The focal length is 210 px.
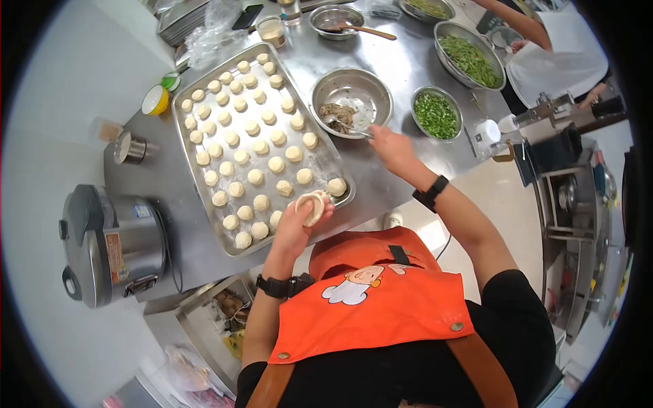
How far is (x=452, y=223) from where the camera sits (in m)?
0.32

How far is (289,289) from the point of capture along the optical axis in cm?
36.0

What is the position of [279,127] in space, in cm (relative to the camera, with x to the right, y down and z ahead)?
(-11.0, -20.4, 55.8)

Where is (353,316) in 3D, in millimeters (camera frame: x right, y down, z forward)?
(42, 145, 230)

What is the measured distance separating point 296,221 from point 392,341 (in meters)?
0.26

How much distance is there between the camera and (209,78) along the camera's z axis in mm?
543

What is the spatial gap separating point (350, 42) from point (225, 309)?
1.51 meters

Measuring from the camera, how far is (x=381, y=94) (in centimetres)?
50.2

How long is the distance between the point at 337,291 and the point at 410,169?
0.25 metres

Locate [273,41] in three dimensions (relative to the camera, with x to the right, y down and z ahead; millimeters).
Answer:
(-146, -510, 520)

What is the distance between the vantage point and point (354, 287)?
29.9 centimetres

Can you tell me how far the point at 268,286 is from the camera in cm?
35.0

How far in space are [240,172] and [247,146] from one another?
0.08 metres

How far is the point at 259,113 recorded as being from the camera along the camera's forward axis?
1.837ft

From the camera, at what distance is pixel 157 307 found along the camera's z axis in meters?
0.54

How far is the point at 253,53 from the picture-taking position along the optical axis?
0.55 m

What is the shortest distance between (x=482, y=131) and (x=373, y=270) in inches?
21.73

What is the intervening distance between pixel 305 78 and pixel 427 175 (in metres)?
0.45
